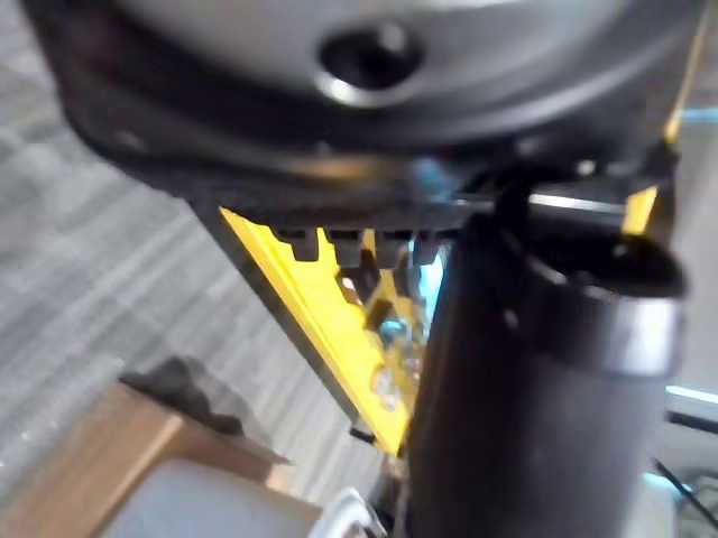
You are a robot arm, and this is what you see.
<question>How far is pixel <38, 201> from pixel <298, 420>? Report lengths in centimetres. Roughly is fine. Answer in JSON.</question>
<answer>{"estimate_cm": 102}</answer>
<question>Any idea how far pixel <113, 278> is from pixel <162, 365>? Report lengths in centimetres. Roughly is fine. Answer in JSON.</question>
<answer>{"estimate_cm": 23}</answer>
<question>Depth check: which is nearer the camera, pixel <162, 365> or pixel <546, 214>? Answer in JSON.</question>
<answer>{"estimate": "pixel <546, 214>"}</answer>
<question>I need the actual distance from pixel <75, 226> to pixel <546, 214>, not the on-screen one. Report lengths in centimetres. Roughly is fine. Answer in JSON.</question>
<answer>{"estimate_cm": 79}</answer>
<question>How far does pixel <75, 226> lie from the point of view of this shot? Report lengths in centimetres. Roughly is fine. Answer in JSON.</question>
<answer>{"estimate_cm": 59}</answer>
